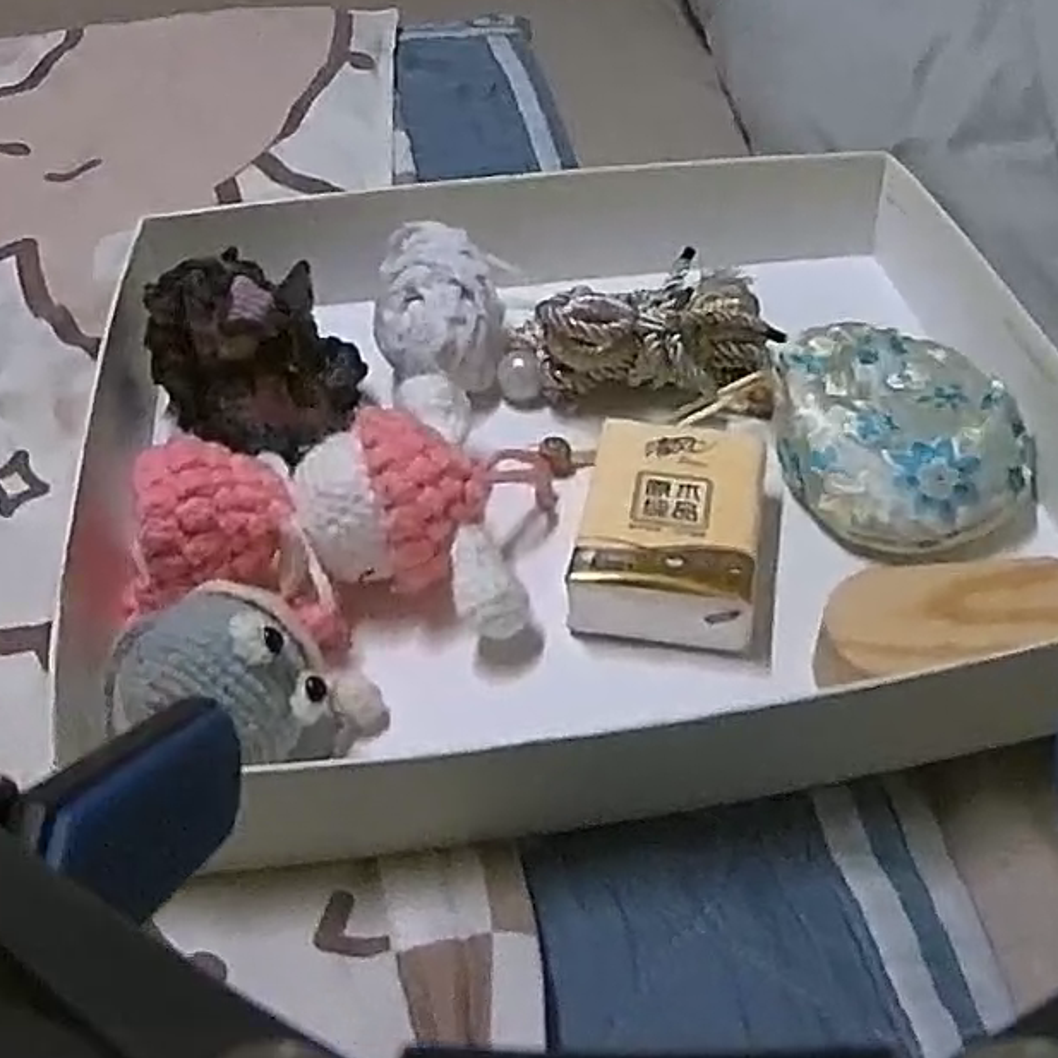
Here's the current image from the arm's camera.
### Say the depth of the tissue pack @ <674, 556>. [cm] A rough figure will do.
Close to 37 centimetres.

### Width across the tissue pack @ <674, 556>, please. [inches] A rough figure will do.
roughly 2 inches

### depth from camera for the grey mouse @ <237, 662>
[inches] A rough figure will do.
Estimated at 12 inches.

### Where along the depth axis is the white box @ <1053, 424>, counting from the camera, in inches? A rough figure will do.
Its depth is about 16 inches.

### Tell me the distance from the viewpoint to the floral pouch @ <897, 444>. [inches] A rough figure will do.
Somewhere near 16 inches.

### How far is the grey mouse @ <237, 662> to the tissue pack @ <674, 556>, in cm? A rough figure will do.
I get 13 centimetres.

